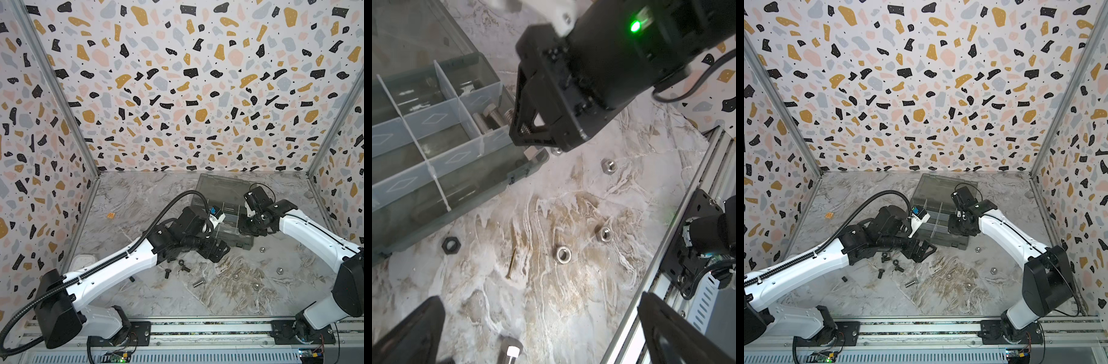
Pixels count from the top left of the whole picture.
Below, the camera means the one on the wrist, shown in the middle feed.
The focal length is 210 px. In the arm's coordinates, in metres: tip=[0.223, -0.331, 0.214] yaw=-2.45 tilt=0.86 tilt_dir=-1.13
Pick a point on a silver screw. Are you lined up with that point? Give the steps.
Silver screw: pixel (510, 351)
Going straight down, the gripper lands at: (499, 288)
Error right in the picture ≈ 0.015 m
Error up in the picture ≈ -0.064 m
Picture right, in the arm's axes = (cos(yaw), sin(yaw)) = (cos(-2.45), sin(-2.45)) = (-0.770, -0.638)
Picture up, in the arm's axes = (-sin(yaw), cos(yaw)) = (0.638, -0.770)
Move = error right · picture right + error up · picture up = 0.015 · (-0.770, -0.638) + (-0.064) · (0.638, -0.770) = (-0.052, 0.040) m
Goal = tip + move = (0.223, -0.331) + (-0.052, 0.040) = (0.171, -0.291) m
Distance to move = √((-0.052)² + 0.040²) = 0.066 m
Lined up (within 0.02 m)? 0.066 ≥ 0.02, so no
